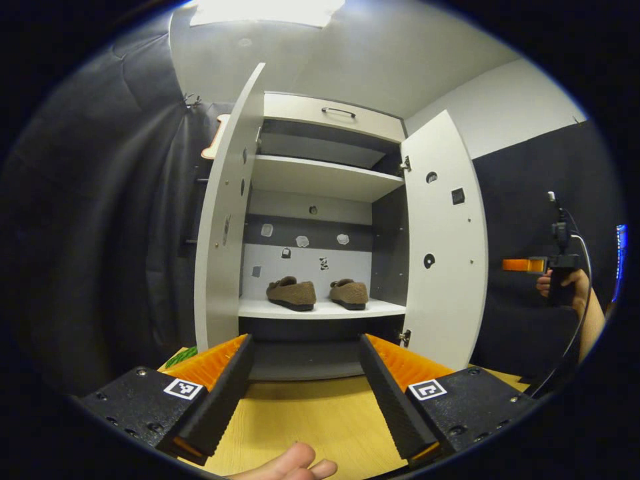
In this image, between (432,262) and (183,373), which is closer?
(183,373)

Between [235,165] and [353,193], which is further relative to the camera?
[353,193]

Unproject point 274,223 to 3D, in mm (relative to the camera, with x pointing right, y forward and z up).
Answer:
(-161, 737, 66)

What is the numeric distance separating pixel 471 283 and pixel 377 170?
0.595 meters

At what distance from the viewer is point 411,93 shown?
1378 mm

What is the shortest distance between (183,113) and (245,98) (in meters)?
0.804

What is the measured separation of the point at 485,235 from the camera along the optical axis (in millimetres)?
305

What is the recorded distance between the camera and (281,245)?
29.04 inches

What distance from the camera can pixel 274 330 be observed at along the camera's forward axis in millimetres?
645

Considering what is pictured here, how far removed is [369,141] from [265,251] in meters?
0.548

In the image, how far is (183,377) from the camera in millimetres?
67

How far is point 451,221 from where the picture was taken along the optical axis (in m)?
0.397

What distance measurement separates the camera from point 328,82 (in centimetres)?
138.3

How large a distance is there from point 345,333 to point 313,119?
0.807 metres

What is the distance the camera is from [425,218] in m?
0.491

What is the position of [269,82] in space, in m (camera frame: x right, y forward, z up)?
(-0.415, 1.352, 1.600)

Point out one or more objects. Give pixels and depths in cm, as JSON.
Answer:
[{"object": "shoe cabinet", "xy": [321, 199], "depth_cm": 78.1}]

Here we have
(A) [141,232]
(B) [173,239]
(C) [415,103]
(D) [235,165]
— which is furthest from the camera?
(C) [415,103]
